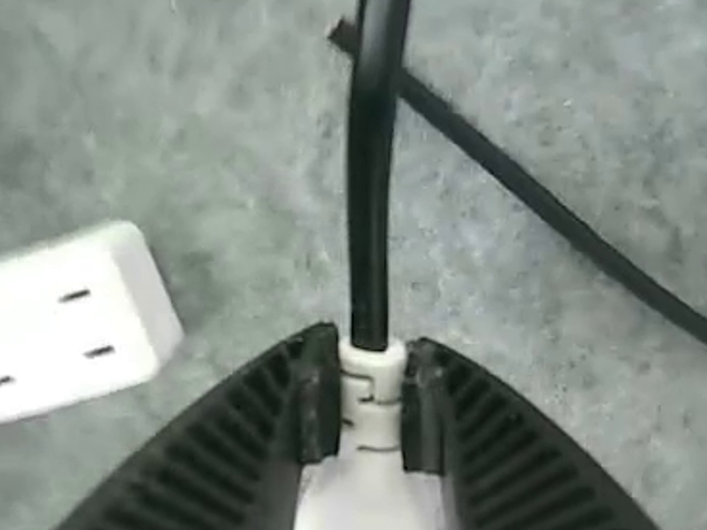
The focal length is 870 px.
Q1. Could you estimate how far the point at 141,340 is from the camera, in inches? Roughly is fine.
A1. 8

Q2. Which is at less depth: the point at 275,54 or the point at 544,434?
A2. point at 544,434

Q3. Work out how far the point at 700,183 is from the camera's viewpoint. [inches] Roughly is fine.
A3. 8

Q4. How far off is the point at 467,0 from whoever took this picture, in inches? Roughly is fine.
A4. 8

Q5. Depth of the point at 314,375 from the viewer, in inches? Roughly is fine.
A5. 5

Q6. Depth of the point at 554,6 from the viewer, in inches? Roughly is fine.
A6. 8

